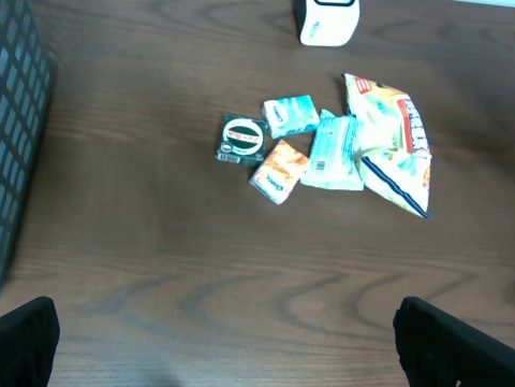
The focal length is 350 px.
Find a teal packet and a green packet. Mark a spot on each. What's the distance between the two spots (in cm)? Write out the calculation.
Teal packet: at (291, 114), depth ≈ 49.5 cm
Green packet: at (244, 135), depth ≈ 48.2 cm
Offset across the image ≈ 7.5 cm
Depth offset = 49.5 - 48.2 = 1.3 cm
Straight-line distance = √(offset across the image² + depth offset²) = √(7.5² + 1.3²) = 7.6 cm
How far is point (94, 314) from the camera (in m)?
0.405
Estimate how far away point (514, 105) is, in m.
0.601
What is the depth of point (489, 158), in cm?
55.4
